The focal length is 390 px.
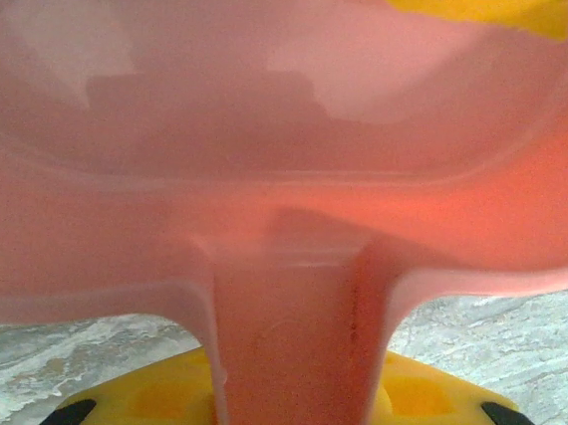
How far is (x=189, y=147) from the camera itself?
3.13 inches

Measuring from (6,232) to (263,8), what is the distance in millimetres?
58

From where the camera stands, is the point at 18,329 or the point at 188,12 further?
the point at 18,329

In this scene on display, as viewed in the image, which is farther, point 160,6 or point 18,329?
point 18,329

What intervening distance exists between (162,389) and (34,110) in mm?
57

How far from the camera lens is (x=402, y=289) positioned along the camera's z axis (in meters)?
0.055

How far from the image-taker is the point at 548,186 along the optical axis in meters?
0.072

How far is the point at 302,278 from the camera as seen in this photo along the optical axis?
2.47 inches

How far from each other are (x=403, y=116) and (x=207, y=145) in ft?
0.135

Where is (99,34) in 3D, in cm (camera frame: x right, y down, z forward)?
(-3.3, -3.2, 6.9)

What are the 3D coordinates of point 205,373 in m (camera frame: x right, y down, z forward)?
(-0.015, 0.031, 0.074)

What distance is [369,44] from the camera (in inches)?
3.01

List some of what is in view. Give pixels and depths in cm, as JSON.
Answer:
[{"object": "paper scraps", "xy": [475, 0], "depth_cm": 7.4}, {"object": "pink dustpan", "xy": [276, 124], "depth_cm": 8.0}]

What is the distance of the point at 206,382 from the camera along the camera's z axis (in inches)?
2.79

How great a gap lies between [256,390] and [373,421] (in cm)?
2.0

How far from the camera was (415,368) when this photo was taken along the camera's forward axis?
0.075 m

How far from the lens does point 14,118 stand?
7.3 centimetres
